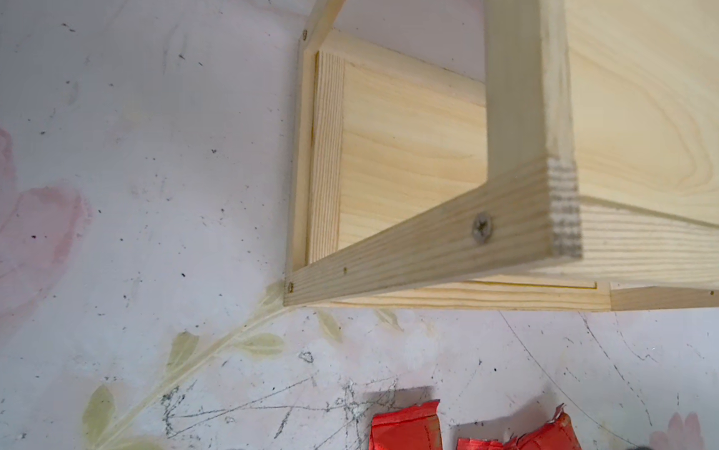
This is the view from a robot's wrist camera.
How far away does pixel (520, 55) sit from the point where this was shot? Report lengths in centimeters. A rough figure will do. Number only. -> 9
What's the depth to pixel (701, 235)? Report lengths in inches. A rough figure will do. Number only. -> 5
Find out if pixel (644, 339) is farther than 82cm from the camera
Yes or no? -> no
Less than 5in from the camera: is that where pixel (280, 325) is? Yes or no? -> no
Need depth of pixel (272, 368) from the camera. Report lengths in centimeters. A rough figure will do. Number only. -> 27
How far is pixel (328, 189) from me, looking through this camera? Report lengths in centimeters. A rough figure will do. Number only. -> 28
